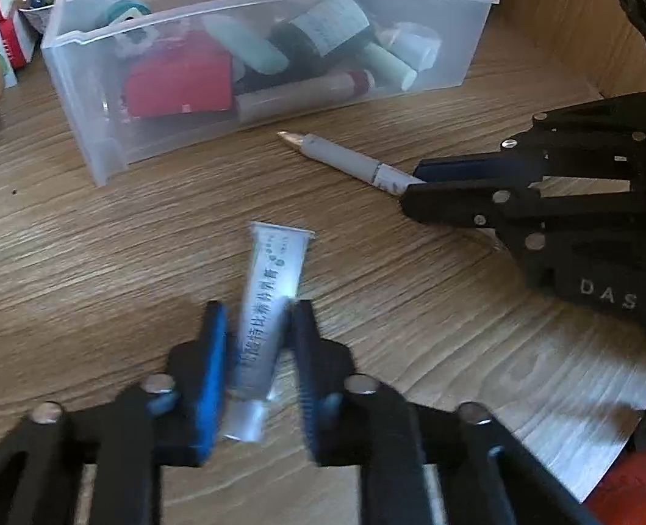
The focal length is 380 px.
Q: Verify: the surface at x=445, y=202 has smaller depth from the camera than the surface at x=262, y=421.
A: no
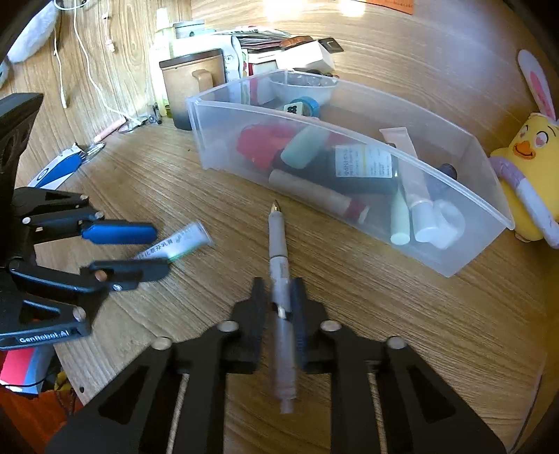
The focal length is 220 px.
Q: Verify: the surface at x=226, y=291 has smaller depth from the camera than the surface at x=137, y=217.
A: yes
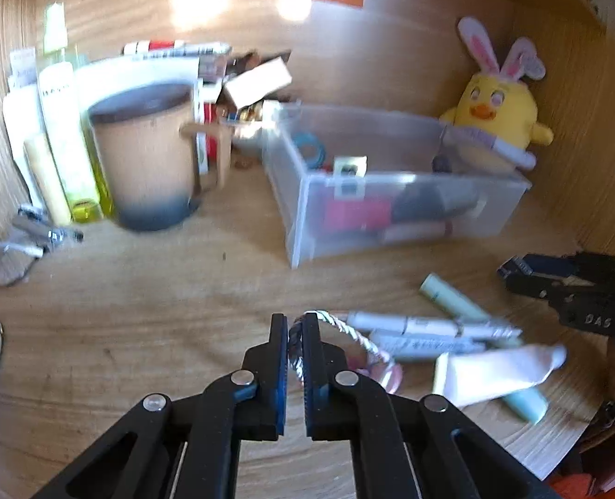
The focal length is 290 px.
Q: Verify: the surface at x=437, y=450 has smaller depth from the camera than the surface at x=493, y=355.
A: yes
